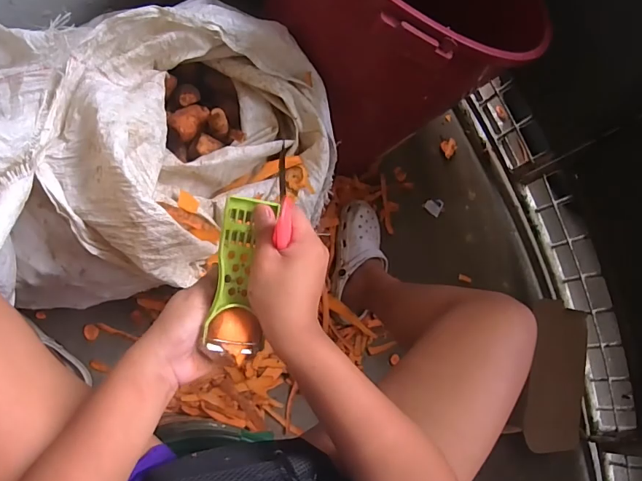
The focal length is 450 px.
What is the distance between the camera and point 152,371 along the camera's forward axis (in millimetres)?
316

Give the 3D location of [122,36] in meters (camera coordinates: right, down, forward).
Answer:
(-0.252, -0.288, 0.525)

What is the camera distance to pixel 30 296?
0.586 m

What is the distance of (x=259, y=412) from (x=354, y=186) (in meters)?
0.503

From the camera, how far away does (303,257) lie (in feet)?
1.118

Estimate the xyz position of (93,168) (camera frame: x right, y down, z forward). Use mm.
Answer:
(-265, -92, 482)

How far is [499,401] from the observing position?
0.428m

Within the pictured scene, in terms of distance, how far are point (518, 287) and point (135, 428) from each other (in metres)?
1.065

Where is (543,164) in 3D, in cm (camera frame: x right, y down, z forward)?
(56.4, -20.2, 102.3)

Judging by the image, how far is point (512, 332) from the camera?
455 mm

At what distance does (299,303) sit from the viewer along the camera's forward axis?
33.7 centimetres

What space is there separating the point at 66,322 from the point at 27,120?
1.325 feet

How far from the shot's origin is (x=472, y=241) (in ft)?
3.536

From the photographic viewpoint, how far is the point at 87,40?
48.4 cm

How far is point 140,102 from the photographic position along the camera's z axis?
0.495 m

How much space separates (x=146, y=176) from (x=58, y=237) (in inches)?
6.79
